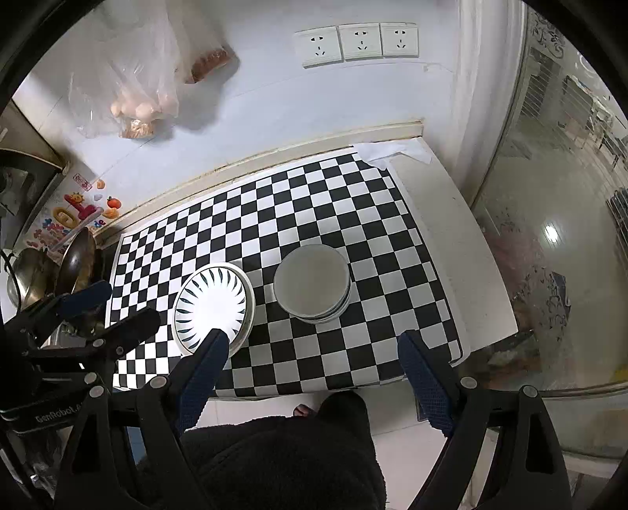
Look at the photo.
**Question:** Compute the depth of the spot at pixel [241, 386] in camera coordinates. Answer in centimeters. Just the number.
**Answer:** 37.9

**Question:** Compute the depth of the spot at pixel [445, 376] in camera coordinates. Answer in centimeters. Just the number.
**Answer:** 7.3

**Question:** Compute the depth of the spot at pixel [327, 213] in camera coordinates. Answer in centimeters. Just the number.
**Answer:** 49.5

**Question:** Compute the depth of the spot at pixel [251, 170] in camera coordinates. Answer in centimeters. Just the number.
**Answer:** 59.9

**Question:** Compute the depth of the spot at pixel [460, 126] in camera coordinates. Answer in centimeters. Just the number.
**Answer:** 40.1

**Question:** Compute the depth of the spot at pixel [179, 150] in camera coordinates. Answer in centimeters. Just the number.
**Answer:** 49.7

